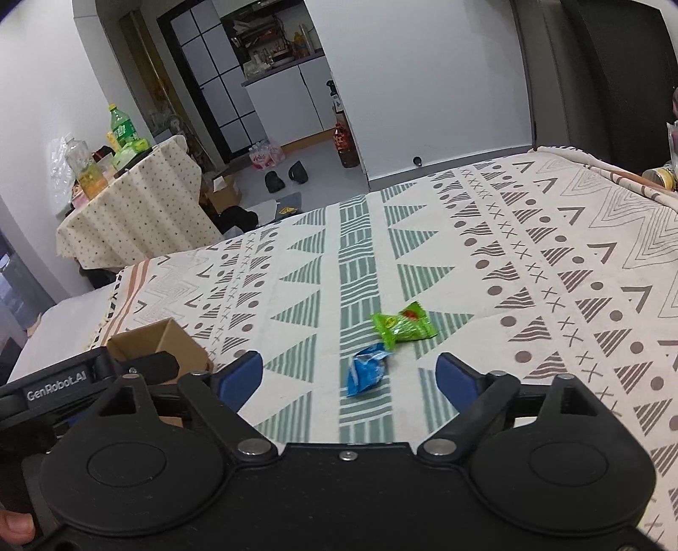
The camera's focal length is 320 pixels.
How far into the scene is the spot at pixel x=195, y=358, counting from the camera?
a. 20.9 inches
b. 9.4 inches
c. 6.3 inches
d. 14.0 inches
d.
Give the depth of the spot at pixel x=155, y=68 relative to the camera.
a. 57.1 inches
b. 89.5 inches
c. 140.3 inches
b.
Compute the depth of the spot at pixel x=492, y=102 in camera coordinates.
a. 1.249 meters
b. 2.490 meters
a.
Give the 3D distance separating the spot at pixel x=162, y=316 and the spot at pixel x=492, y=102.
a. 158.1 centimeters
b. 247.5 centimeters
a.
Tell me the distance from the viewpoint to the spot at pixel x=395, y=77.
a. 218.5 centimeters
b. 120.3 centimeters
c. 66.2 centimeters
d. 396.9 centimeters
b.
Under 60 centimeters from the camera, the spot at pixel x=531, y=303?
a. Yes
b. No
a.
